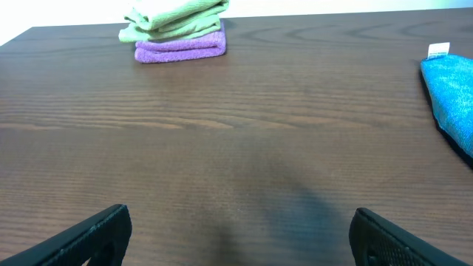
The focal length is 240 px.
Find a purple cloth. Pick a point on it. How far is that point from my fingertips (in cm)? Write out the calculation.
Where the fingertips would meet: pixel (236, 218), depth ≈ 9.5 cm
Purple cloth: pixel (205, 46), depth ≈ 40.4 cm
Forward = object depth − fingertip depth = 40.4 − 9.5 = 30.9 cm
Right of the fingertips ≈ -5.4 cm
Down from the fingertips ≈ -18.0 cm
Straight-line distance = √(forward² + right² + down²) = √(30.9² + (-5.4)² + (-18.0)²) = 36.2 cm
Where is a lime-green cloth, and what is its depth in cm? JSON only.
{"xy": [153, 15], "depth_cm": 35.9}
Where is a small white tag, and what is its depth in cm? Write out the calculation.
Position in the image: (439, 49)
Edges: (428, 51), (448, 49)
Size in the image = √((448 − 428)² + (51 − 49)²) = 20 px
Real size ≈ 2.9 cm
Depth = focal length × real size / size in the image = 240 × 2.9 / 20 = 34.8 cm
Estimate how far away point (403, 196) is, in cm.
21.1
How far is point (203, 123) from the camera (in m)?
0.30
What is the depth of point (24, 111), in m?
0.34
